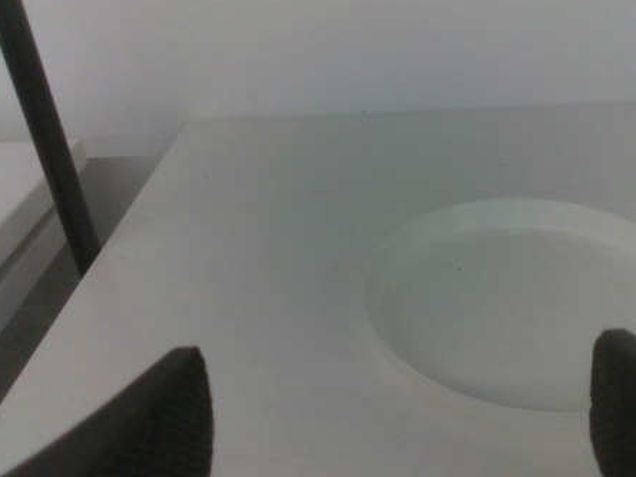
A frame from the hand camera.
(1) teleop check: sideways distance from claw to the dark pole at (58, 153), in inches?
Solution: The left-right offset of the dark pole at (58, 153) with respect to the end effector is 8.0 in left.
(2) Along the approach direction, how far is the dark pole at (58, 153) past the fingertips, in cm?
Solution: In the gripper's forward direction, the gap from the tips to the dark pole at (58, 153) measures 29.1 cm.
